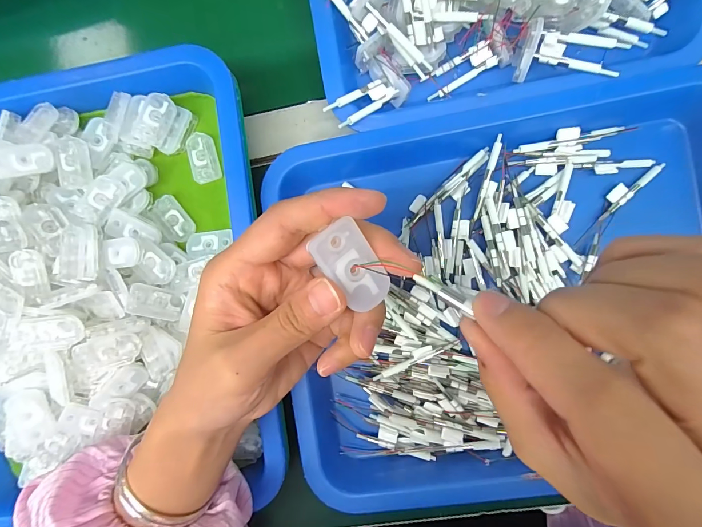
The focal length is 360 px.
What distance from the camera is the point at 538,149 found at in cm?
26.0

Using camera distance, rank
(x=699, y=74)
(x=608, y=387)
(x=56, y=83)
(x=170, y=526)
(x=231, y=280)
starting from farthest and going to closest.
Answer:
1. (x=56, y=83)
2. (x=699, y=74)
3. (x=170, y=526)
4. (x=231, y=280)
5. (x=608, y=387)

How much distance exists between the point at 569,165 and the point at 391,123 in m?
0.13

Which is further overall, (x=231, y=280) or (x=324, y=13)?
(x=324, y=13)

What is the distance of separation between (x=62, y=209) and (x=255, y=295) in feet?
0.67

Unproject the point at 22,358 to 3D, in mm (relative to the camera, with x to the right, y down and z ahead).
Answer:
(-226, 65, 245)

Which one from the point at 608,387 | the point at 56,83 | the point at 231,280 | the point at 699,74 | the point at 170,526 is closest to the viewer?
the point at 608,387

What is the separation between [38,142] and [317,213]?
0.854ft

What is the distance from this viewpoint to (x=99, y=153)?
0.890ft

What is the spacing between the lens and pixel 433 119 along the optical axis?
10.30 inches

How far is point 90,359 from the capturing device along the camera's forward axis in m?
0.23

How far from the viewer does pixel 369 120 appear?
256 mm

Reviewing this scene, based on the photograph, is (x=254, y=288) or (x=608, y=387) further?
(x=254, y=288)

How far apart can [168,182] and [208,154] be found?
41 millimetres

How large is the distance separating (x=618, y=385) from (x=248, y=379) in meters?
0.12

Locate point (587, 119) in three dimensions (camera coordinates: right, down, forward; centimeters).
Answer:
(17.0, -10.3, 25.4)

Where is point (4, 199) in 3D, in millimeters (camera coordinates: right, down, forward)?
(-237, -44, 246)

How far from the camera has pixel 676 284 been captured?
0.08 metres

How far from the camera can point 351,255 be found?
138 mm

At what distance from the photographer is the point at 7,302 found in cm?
23.4

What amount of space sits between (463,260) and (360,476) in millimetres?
178

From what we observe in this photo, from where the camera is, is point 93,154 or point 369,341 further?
point 93,154

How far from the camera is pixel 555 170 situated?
0.855 feet
